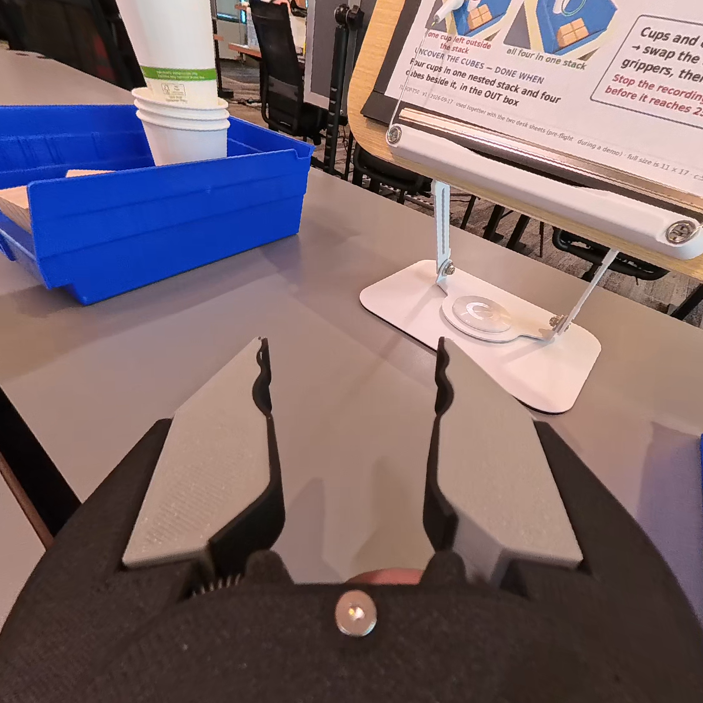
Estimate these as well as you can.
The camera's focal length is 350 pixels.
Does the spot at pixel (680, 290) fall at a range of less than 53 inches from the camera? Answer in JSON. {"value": false}
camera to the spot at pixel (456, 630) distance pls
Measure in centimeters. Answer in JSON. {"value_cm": 4.5}
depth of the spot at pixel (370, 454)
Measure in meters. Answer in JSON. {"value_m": 0.231}
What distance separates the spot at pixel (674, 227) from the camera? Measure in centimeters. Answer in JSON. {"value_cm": 18.7}
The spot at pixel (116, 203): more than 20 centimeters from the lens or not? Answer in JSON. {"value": true}
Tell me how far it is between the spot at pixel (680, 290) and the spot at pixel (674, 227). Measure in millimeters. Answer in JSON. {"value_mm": 3181}
